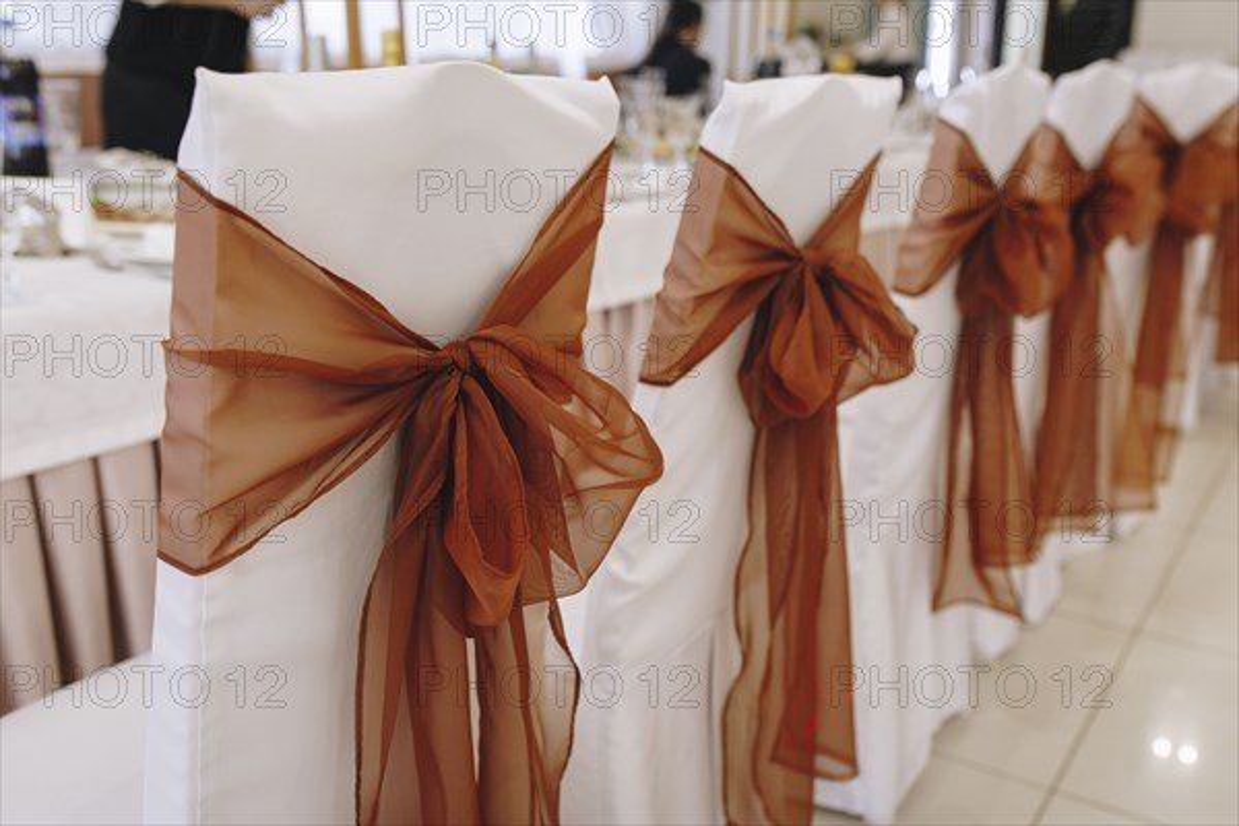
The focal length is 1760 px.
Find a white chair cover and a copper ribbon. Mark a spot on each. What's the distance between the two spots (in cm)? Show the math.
White chair cover: pixel (1087, 143), depth ≈ 275.1 cm
Copper ribbon: pixel (990, 304), depth ≈ 253.4 cm
Difference across the image ≈ 33.1 cm
Depth difference = 275.1 - 253.4 = 21.7 cm
Total distance = √(difference across the image² + depth difference²) = √(33.1² + 21.7²) = 39.6 cm
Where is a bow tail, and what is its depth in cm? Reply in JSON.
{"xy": [983, 473], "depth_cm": 257.2}
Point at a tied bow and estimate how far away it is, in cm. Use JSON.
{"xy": [453, 490], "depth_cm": 169.8}
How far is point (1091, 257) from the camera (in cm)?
279.8
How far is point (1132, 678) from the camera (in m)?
2.83
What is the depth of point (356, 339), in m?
1.63
